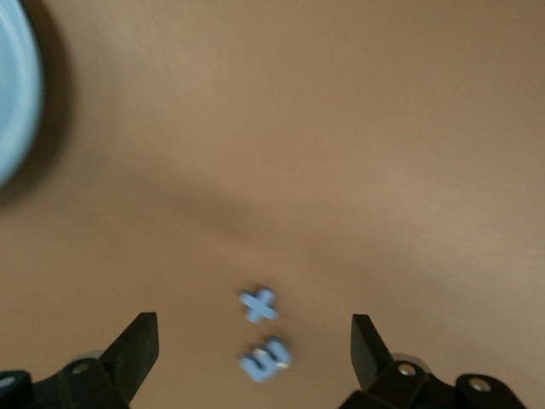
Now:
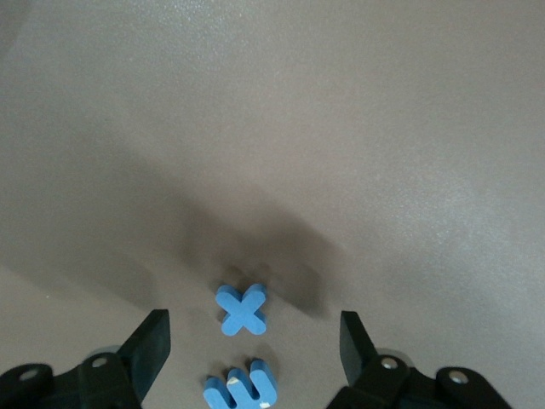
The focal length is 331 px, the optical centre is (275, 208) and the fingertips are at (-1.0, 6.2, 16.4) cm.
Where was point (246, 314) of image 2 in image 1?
[262, 307]
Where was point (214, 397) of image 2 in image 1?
[247, 364]
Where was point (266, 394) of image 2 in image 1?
[284, 359]
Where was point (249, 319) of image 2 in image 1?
[264, 310]
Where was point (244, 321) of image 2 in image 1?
[261, 312]
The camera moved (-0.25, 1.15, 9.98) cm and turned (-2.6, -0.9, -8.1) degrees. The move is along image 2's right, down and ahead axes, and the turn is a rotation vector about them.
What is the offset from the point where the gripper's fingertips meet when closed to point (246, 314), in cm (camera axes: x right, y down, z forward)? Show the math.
Same point in image 1: (262, 307)
Lens distortion: small
With the camera's turn undone = (262, 307) rotated by (2.6, 0.9, 8.1) degrees = (255, 288)
Parallax in y = 288 − 314 = -26 px
Pixels from centre = 288 − 208 = 80 px
Depth = (focal length × move down − pixels from centre × move ahead) ÷ parallax = (331 × 1.15 − 80 × 9.98) ÷ (-26) = (380.65 − 798.4) ÷ (-26) = -417.75 ÷ (-26) = 16.1 cm
Right of the camera = (x − centre x) × depth ÷ focal length = (246 − 275) × 16.1 ÷ 331 = -1.4 cm
Down from the camera = (y − centre y) × depth ÷ focal length = (314 − 208) × 16.1 ÷ 331 = 5.2 cm
Offset = (right, down, depth) − fingertips = (-1.4, 5.2, 16.1) − (-1.0, 6.2, 16.4) = (-0.4, -1.0, -0.3) cm
Would the fingertips close on that exact spot? maybe
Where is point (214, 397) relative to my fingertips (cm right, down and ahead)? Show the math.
Same point in image 1: (247, 364)
Lens distortion: small
With the camera's turn undone = (247, 364) rotated by (2.6, 0.9, 8.1) degrees = (233, 341)
Parallax in y = 341 − 397 = -56 px
Pixels from centre = 341 − 208 = 133 px
Depth = (focal length × move down − pixels from centre × move ahead) ÷ parallax = (331 × 1.15 − 133 × 9.98) ÷ (-56) = (380.65 − 1327.34) ÷ (-56) = -946.69 ÷ (-56) = 16.9 cm
Right of the camera ≈ -3.1 cm
Down from the camera ≈ 9.8 cm
Offset = (right, down, depth) − fingertips = (-3.1, 9.8, 16.9) − (-1.0, 6.2, 16.4) = (-2.1, 3.6, 0.5) cm
Would the fingertips close on that exact spot? no
